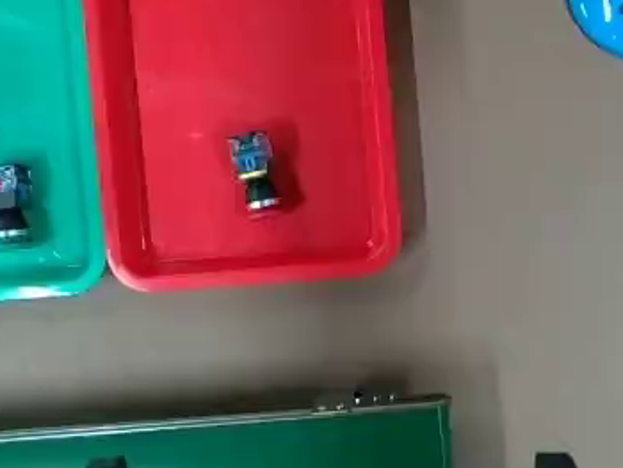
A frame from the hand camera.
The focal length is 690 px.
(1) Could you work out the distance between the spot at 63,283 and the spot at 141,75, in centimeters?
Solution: approximately 20.1 cm
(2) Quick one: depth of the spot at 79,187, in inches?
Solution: approximately 26.1 in
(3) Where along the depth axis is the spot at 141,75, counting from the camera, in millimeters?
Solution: approximately 646 mm
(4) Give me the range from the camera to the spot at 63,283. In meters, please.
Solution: approximately 0.640 m
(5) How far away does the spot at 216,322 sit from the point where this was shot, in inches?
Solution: approximately 25.7 in
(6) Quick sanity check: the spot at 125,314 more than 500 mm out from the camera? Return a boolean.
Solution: true
